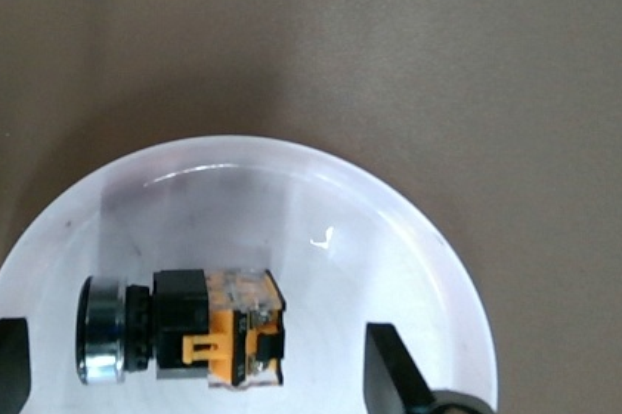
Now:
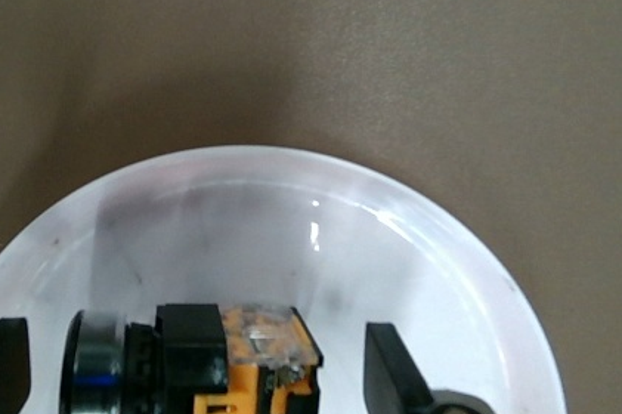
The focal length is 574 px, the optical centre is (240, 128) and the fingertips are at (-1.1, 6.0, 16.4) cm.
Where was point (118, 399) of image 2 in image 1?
[123, 343]
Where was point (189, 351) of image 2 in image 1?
[178, 303]
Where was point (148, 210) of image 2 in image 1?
[143, 194]
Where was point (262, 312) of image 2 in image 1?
[240, 274]
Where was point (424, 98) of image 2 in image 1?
[381, 90]
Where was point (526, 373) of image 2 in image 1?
[461, 317]
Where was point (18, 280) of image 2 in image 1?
[38, 257]
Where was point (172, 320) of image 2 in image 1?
[165, 282]
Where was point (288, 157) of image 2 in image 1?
[259, 145]
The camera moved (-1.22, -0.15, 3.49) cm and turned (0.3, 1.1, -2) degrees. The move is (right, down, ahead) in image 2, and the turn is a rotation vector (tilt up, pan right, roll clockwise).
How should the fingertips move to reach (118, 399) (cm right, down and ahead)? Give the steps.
Same point in image 1: (123, 343)
Lens distortion: small
Without the rotation = (123, 343) rotated by (-0.3, -1.1, 2) degrees = (104, 343)
Parallax in y = 343 - 399 = -56 px
Pixels from centre = 343 - 128 = 215 px
Depth = (focal length · move down - pixels from centre · move ahead) / parallax = (574 · (-0.15) - 215 · 3.49) / (-56) = (-86.1 - 750.35) / (-56) = -836.45 / (-56) = 14.9 cm
Right of the camera = (x - centre x) · depth / focal length = (118 - 240) · 14.9 / 574 = -3.2 cm
Down from the camera = (y - centre y) · depth / focal length = (399 - 128) · 14.9 / 574 = 7.0 cm
Offset = (right, down, depth) - fingertips = (-3.2, 7.0, 14.9) - (-1.1, 6.0, 16.4) = (-2.1, 1.0, -1.5) cm
Is that point where the fingertips would close? maybe
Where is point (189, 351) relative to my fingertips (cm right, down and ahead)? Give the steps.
Same point in image 1: (178, 303)
Lens distortion: small
Without the rotation = (178, 303) rotated by (-0.3, -1.1, 2) degrees = (161, 304)
Parallax in y = 304 - 351 = -47 px
Pixels from centre = 304 - 128 = 176 px
Depth = (focal length · move down - pixels from centre · move ahead) / parallax = (574 · (-0.15) - 176 · 3.49) / (-47) = (-86.1 - 614.24) / (-47) = -700.34 / (-47) = 14.9 cm
Right of the camera = (x - centre x) · depth / focal length = (189 - 240) · 14.9 / 574 = -1.3 cm
Down from the camera = (y - centre y) · depth / focal length = (351 - 128) · 14.9 / 574 = 5.8 cm
Offset = (right, down, depth) - fingertips = (-1.3, 5.8, 14.9) - (-1.1, 6.0, 16.4) = (-0.2, -0.2, -1.5) cm
Is that point where the fingertips would close? yes
